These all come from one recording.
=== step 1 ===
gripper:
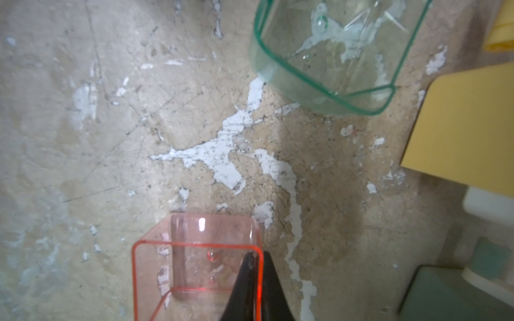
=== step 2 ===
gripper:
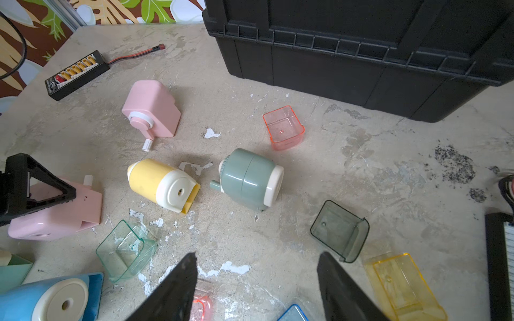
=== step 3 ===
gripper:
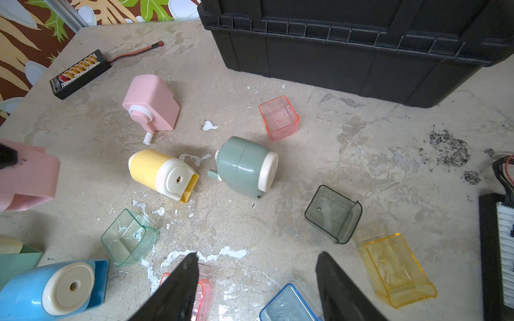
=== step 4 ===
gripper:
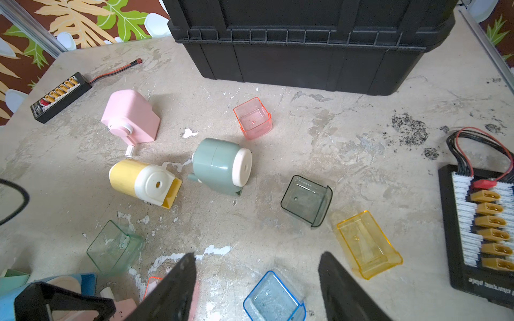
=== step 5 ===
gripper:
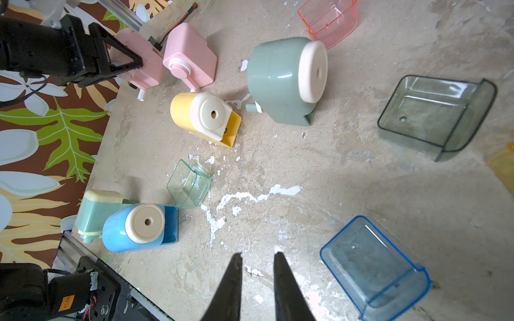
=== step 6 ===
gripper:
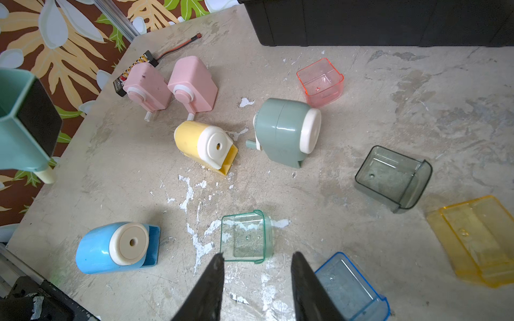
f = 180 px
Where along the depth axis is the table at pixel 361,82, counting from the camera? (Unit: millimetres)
278 mm
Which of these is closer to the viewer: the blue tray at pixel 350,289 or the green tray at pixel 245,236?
the blue tray
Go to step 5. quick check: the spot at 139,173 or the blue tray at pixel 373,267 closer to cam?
the blue tray at pixel 373,267
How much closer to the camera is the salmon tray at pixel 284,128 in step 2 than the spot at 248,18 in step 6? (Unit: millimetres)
141 mm
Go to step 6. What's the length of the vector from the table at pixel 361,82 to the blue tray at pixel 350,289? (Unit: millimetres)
262 mm
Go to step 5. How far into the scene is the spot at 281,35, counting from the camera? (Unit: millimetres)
285 mm
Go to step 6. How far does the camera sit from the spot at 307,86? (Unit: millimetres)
311 mm
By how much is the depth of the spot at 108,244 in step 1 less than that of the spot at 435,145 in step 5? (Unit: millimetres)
39 mm
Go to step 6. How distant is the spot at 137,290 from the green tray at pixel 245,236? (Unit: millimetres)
190 mm
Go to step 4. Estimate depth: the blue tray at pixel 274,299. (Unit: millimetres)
227 mm
